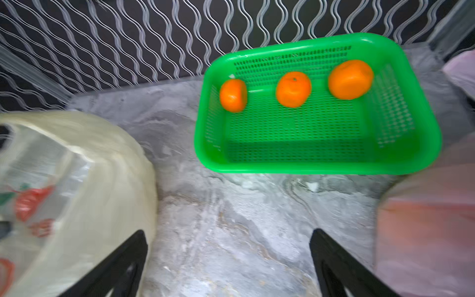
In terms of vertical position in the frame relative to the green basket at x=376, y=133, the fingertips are further down.
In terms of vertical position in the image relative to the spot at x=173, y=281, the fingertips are further up.
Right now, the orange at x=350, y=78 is 38.1cm from the gripper tips.
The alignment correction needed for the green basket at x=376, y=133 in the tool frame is 29.0cm to the right and 4.0cm down.
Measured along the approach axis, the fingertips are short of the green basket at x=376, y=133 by 24.5cm.
